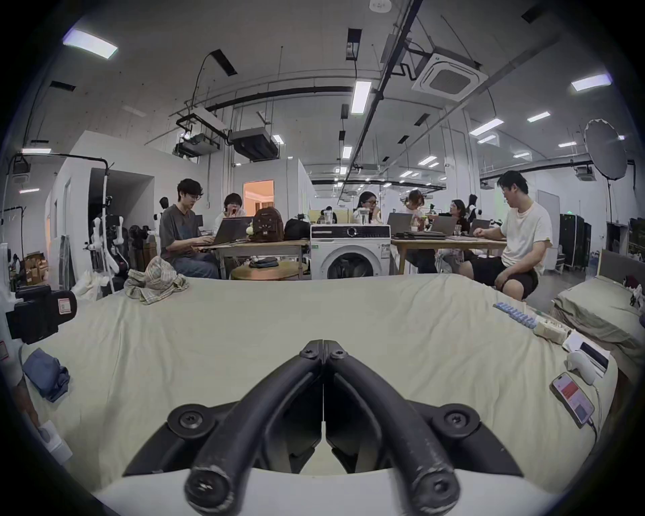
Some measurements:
camera-to-pixel (210, 184) distance = 5.1 metres
camera-to-pixel (231, 100) distance = 2.9 metres
camera-to-pixel (461, 344) distance = 0.4 metres
camera-to-pixel (175, 153) distance = 4.0 metres
camera-to-pixel (296, 182) distance = 5.9 metres
camera-to-pixel (228, 181) distance = 5.5 metres
